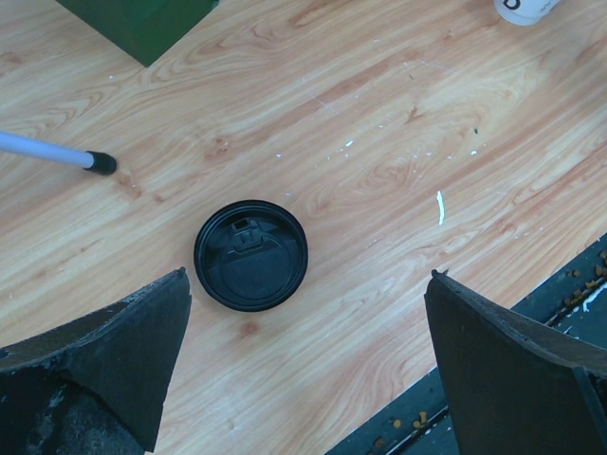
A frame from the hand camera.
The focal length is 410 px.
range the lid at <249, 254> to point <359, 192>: 12 centimetres.
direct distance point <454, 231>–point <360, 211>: 9 centimetres.
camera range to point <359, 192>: 39 centimetres.
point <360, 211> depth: 38 centimetres.
